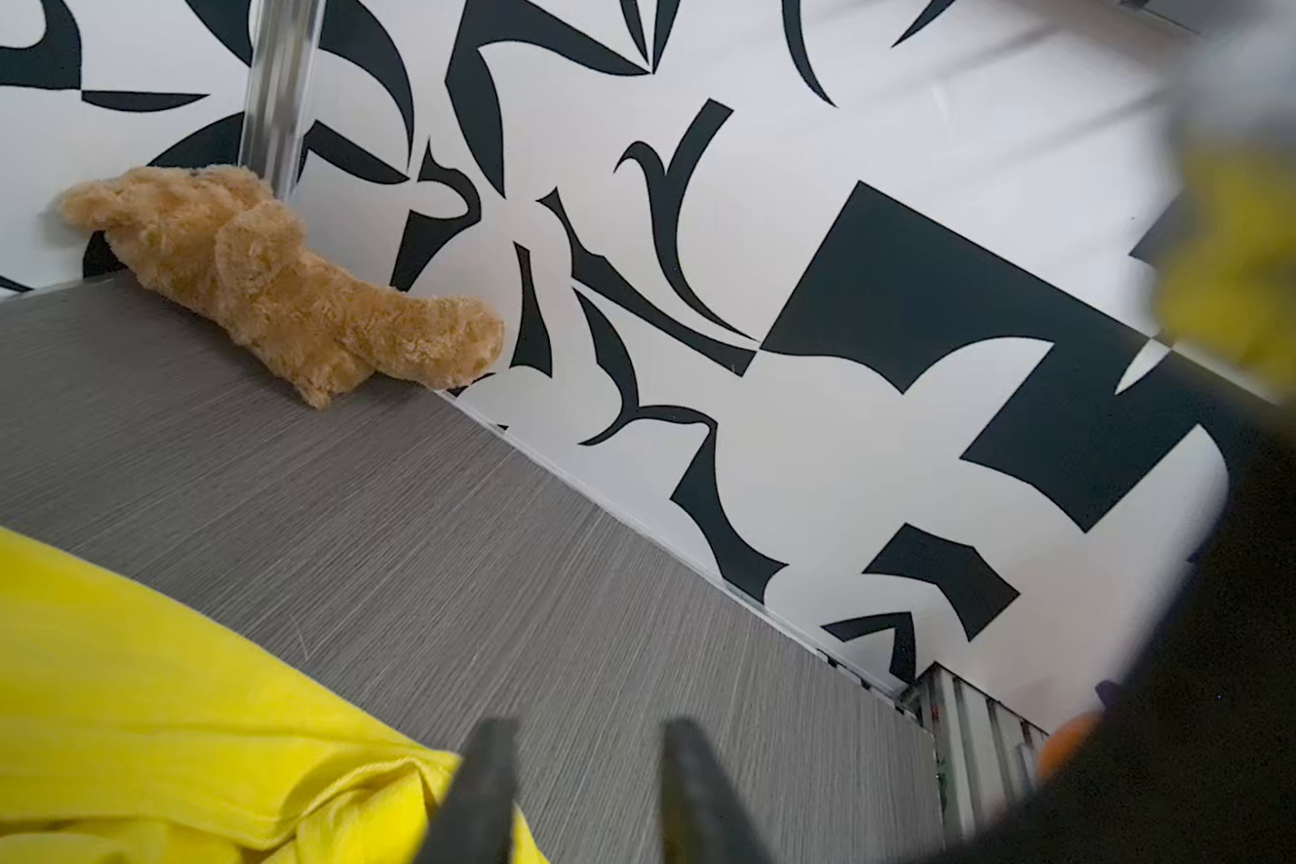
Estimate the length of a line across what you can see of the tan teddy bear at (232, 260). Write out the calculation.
True size ~ 29.7 cm
Edge pixels: (93, 182), (454, 385)
Apparent size = sqrt((454 - 93)**2 + (385 - 182)**2) = 414 px
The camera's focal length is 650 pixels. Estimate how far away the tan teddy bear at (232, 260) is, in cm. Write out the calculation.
Distance from the camera = focal length * true size / apparent size = 650 * 29.7 / 414 = 46.6 cm
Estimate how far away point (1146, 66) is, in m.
0.380
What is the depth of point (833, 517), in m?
0.544
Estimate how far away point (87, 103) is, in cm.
46.9
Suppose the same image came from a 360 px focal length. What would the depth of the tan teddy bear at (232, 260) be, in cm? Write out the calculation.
Distance from the camera = focal length * true size / apparent size = 360 * 29.7 / 414 = 25.8 cm
